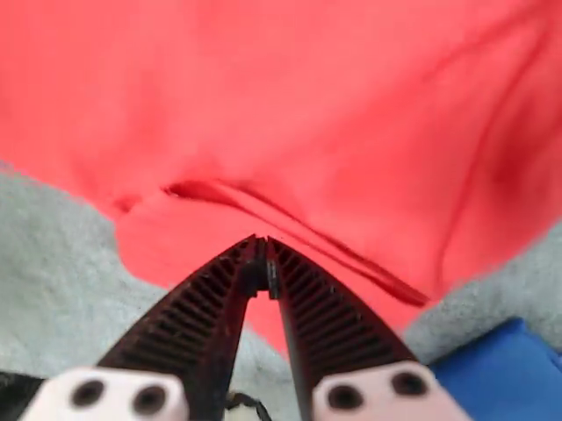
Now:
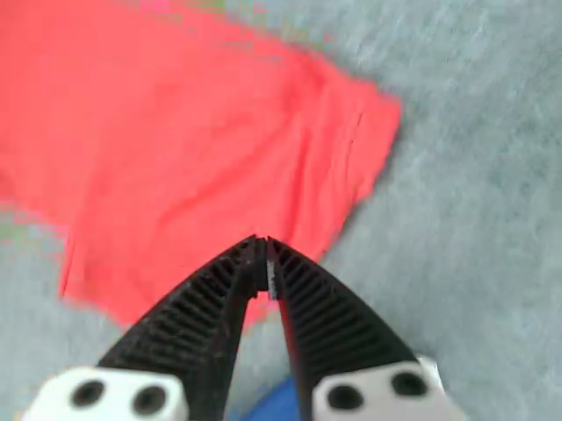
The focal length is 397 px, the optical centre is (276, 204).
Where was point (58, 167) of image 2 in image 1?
[95, 79]
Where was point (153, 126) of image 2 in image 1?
out of view
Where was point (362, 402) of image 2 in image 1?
on the gripper
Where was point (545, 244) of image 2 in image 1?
out of view
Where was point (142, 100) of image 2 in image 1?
out of view
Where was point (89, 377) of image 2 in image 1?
on the gripper
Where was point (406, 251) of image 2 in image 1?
out of view
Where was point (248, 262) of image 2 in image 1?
on the gripper
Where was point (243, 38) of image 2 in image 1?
out of view
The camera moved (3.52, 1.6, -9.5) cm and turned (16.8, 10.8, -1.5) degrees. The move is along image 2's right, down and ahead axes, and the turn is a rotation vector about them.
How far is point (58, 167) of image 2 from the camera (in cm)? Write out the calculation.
Match in image 1: (95, 79)
Lens distortion: small
Without the rotation = (95, 79) rotated by (-16.8, -10.8, 1.5) degrees = (10, 187)
Shift in x = 10 - 58 = -48 px
Pixels from centre = 10 - 276 = -266 px
Depth = (focal length * move right - pixels from centre * move ahead) / shift = (397 * 3.52 - (-266) * (-9.5)) / (-48) = (1397.44 - 2527) / (-48) = -1129.56 / (-48) = 23.5 cm
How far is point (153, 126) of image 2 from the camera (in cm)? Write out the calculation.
Match in image 1: out of view, so can't triangulate
Depth: about 22.4 cm
